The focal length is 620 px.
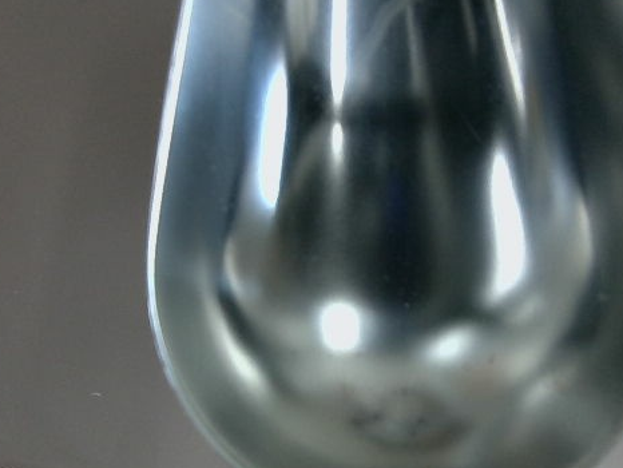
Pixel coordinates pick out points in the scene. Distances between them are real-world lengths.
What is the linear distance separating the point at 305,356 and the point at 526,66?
0.342 ft

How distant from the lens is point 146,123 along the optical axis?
36.1cm

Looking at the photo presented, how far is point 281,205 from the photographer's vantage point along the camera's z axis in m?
0.167

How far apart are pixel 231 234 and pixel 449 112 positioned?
2.72 inches

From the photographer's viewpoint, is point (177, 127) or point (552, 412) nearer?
point (552, 412)

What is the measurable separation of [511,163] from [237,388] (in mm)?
93

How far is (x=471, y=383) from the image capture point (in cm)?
14.4

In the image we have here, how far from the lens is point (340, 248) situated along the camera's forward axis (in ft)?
0.522

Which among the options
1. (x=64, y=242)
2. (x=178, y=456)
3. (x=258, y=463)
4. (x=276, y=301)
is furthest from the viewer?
(x=178, y=456)

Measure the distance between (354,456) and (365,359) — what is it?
0.91 inches

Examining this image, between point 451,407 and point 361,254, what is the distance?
1.72 inches

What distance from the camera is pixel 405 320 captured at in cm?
15.2

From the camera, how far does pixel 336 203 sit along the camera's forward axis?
6.46 inches

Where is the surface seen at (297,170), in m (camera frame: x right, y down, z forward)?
(-0.004, -0.017, 0.170)

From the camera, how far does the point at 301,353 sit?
147mm

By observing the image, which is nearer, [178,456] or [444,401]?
[444,401]

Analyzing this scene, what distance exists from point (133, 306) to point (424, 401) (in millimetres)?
308

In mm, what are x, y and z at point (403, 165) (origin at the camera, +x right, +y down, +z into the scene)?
(25, -19, 167)

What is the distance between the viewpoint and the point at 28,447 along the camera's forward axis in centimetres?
46.1

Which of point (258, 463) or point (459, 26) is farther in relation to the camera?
point (459, 26)

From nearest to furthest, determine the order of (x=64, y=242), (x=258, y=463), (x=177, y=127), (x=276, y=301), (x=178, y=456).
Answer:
(x=258, y=463) → (x=276, y=301) → (x=177, y=127) → (x=64, y=242) → (x=178, y=456)

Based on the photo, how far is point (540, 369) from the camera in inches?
5.83

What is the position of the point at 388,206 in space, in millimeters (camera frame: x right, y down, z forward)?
(20, -7, 163)
